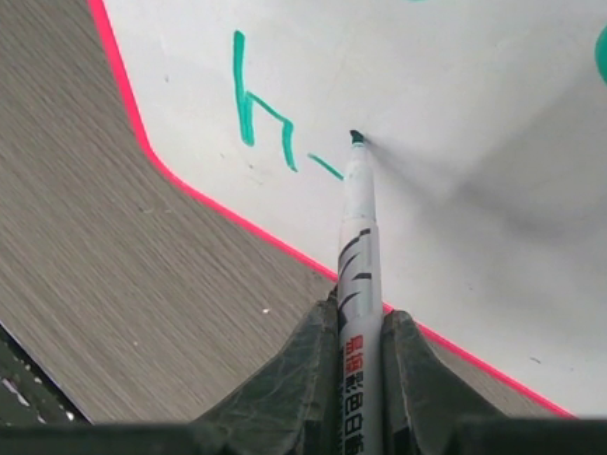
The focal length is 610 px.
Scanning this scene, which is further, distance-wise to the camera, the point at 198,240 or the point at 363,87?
the point at 198,240

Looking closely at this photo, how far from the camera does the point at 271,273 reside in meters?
0.303

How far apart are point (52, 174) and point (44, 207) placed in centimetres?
1.9

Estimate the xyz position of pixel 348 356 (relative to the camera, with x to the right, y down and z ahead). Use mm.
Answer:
(9, 26, 122)

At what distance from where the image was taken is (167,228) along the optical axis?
0.315 metres

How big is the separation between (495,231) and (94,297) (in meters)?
0.237

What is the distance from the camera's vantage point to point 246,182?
24.0cm

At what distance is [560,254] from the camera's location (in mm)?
162

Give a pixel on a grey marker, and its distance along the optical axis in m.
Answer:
(356,255), 0.144 m

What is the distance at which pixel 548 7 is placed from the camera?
0.105m

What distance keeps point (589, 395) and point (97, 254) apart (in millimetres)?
248

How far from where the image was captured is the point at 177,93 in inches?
8.36

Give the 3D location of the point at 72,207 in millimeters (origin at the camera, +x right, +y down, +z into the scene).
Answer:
(-119, -10, 331)

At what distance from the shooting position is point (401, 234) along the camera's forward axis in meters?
0.204

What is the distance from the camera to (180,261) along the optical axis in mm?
317

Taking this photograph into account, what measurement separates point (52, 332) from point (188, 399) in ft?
0.280

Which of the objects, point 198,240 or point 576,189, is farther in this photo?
point 198,240

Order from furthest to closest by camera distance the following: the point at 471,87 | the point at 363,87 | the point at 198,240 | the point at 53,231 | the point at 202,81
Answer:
1. the point at 53,231
2. the point at 198,240
3. the point at 202,81
4. the point at 363,87
5. the point at 471,87
